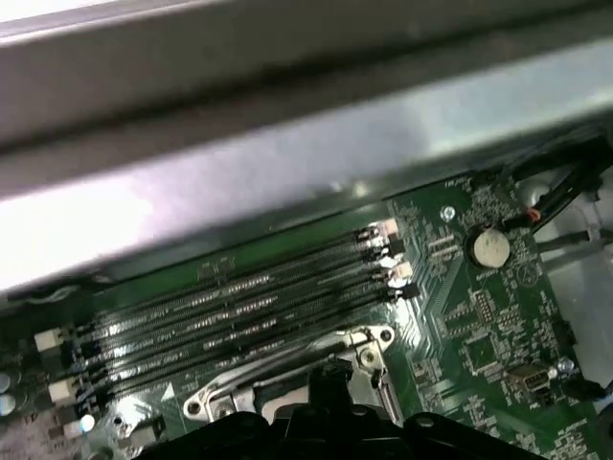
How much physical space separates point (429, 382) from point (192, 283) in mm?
125

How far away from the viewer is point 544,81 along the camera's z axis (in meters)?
0.037

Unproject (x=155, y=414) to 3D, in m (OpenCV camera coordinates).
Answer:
(-0.067, 0.080, 0.167)

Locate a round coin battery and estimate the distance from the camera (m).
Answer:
[490,247], 0.193 m

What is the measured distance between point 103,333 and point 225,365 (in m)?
0.055

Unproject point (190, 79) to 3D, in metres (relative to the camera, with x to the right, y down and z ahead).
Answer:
(-0.009, -0.013, 0.031)

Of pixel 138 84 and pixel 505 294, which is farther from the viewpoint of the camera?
pixel 505 294

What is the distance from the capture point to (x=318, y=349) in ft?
0.582

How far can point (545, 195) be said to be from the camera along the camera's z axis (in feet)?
0.720

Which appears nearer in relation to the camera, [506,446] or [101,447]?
[506,446]

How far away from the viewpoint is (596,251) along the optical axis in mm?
224

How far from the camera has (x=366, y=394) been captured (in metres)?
0.176

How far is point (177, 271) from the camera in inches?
6.86

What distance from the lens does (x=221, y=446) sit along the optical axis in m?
0.092

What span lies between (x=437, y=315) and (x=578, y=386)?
0.083 m

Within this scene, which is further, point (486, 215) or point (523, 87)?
point (486, 215)

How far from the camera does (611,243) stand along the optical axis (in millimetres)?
224

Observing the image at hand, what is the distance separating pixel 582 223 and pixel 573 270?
3.0cm
